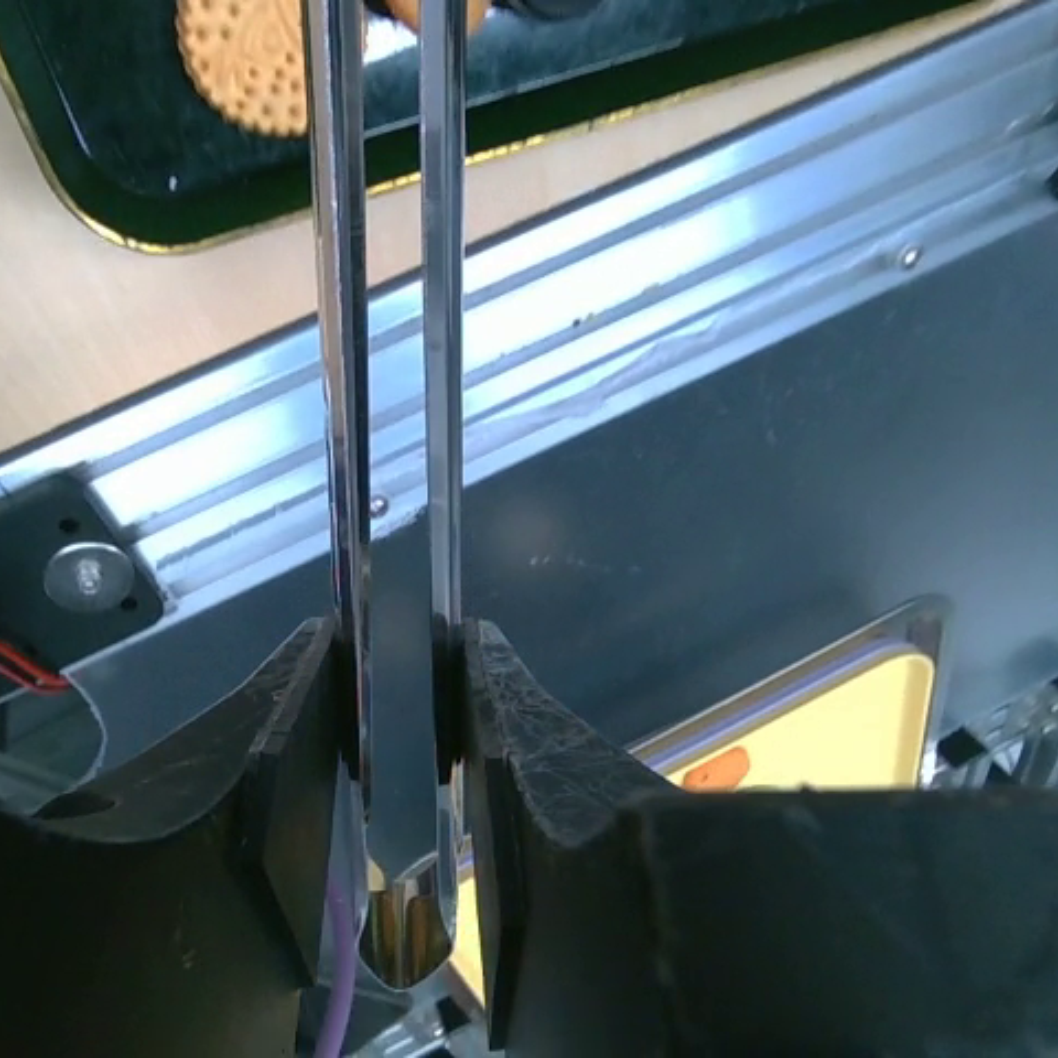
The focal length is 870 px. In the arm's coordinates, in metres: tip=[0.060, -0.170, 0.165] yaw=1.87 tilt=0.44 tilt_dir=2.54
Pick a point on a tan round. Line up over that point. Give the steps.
Tan round: at (241, 45)
Where the gripper would land: (242, 313)
Gap right in the picture: about 0.007 m
Gap up in the picture: about 0.076 m
Picture right, in the arm's axes = (cos(yaw), sin(yaw)) = (cos(1.87), sin(1.87)) = (-0.295, 0.956)
Picture up, in the arm's axes = (-sin(yaw), cos(yaw)) = (-0.956, -0.295)
Move = gap right * picture right + gap up * picture up = 0.007 * (-0.295, 0.956) + 0.076 * (-0.956, -0.295) = (-0.075, -0.016) m
Target = tip + move = (0.060, -0.170) + (-0.075, -0.016) = (-0.015, -0.186) m
Distance to move = sqrt((-0.075)^2 + (-0.016)^2) = 0.077 m
Lined up before the move (within 0.02 m)? 0.077 >= 0.02, so no
